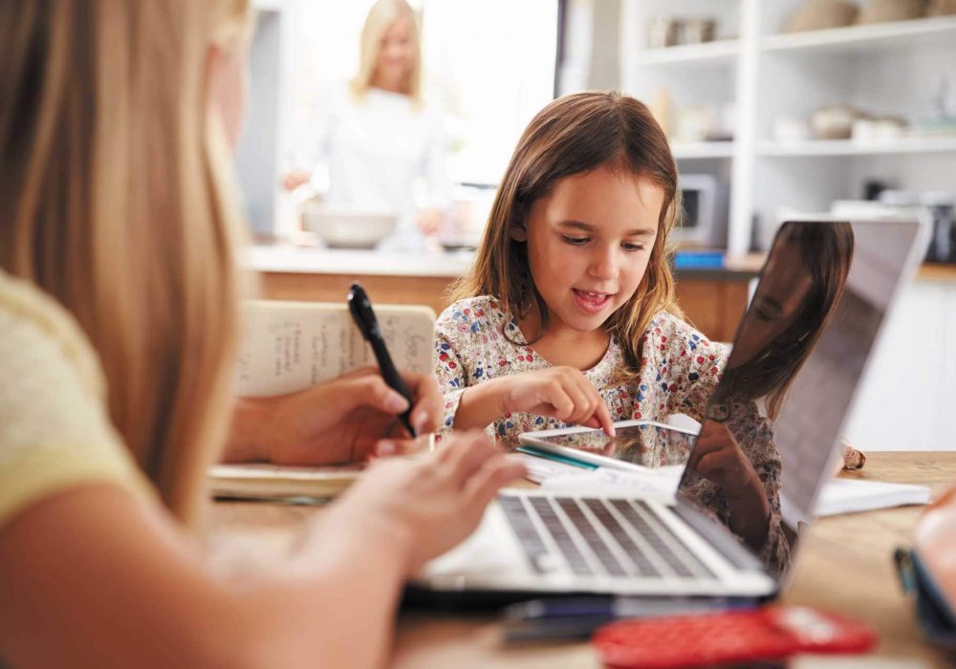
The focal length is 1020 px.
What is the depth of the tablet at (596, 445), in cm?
106.6
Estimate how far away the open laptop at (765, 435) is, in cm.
72.7
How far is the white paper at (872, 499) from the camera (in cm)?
89.6
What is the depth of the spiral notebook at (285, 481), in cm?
81.4
